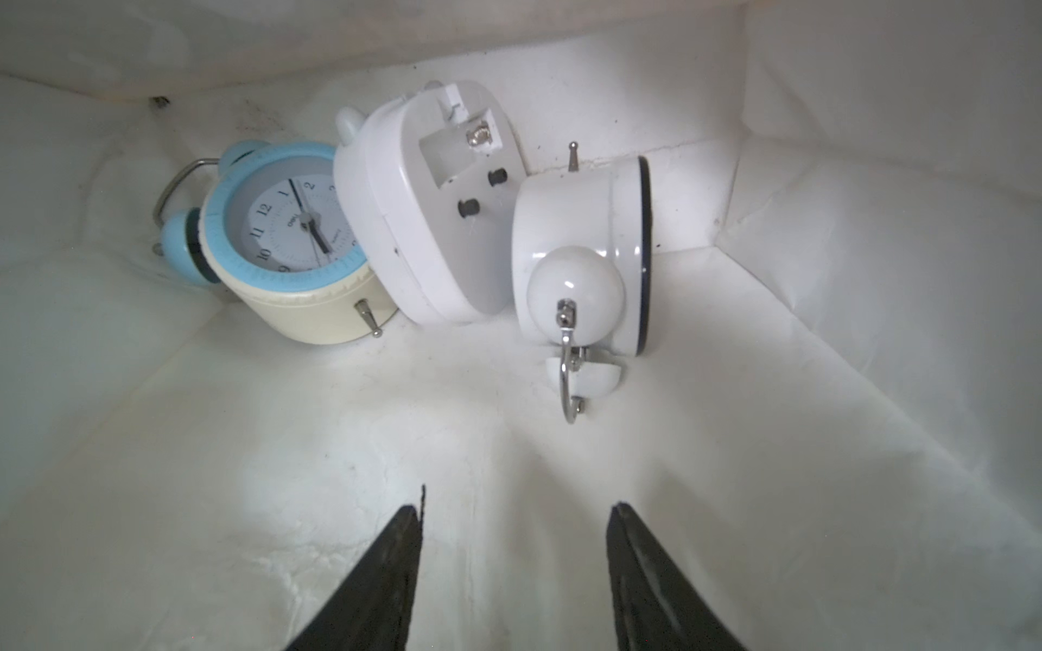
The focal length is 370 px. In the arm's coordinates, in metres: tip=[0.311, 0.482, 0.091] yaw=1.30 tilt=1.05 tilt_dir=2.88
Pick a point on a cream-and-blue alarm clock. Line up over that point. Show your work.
Cream-and-blue alarm clock: pixel (269, 240)
Going straight down, the gripper lands at: (517, 547)
Gap right in the picture ~ -0.113 m
Gap up in the picture ~ 0.109 m
Picture right, in the arm's axes = (cos(yaw), sin(yaw)) = (cos(1.30), sin(1.30)) = (0.267, 0.964)
Picture up, in the arm's axes = (-sin(yaw), cos(yaw)) = (-0.964, 0.267)
Move = gap right * picture right + gap up * picture up = -0.113 * (0.267, 0.964) + 0.109 * (-0.964, 0.267) = (-0.135, -0.080) m
New position = tip + move = (0.311, 0.482) + (-0.135, -0.080) = (0.176, 0.402) m
Length of the move = sqrt((-0.135)**2 + (-0.080)**2) = 0.157 m
Already lined up (within 0.02 m)? 0.157 >= 0.02, so no
